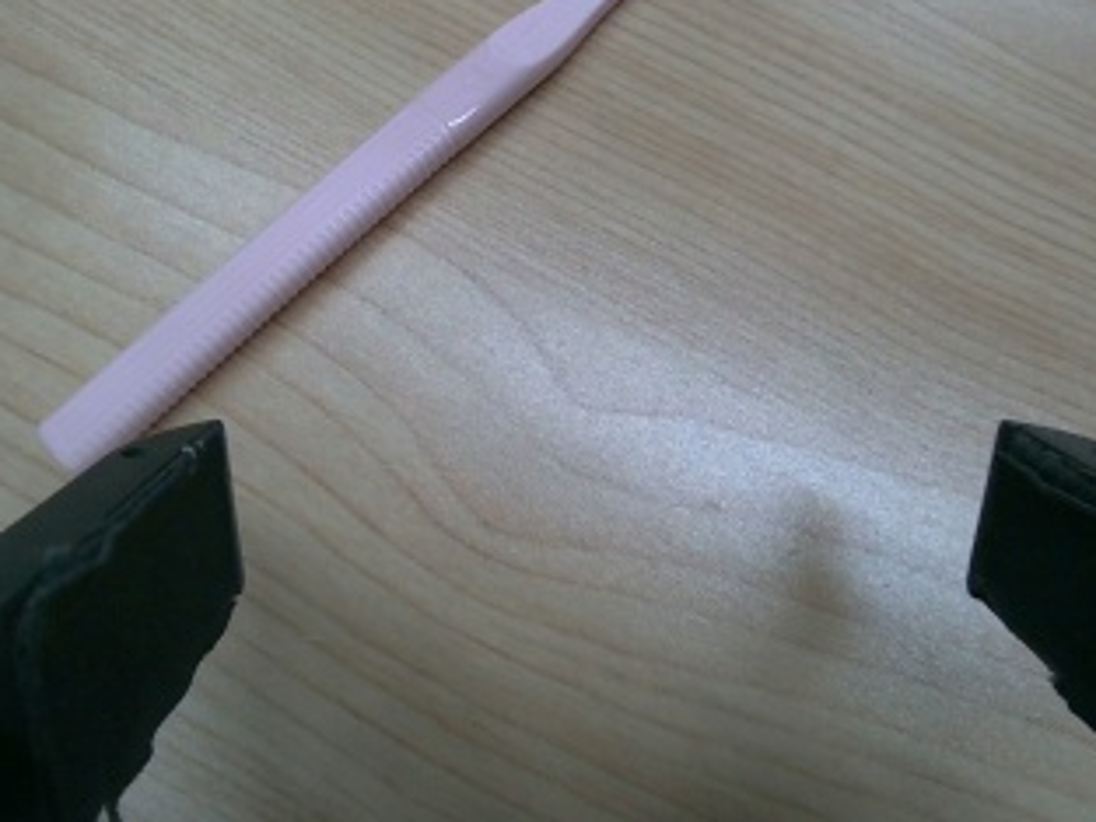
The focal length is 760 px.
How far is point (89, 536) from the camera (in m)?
0.064
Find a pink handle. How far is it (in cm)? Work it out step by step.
Location: (337, 211)
Edges: (315, 187), (359, 237)
Size in pixels = √((359 - 315)² + (237 - 187)²) = 67 px
Real size ≈ 1.1 cm
Depth = focal length × real size / size in pixels = 760 × 1.1 / 67 = 12.5 cm
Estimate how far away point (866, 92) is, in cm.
14.0
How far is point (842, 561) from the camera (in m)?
0.122
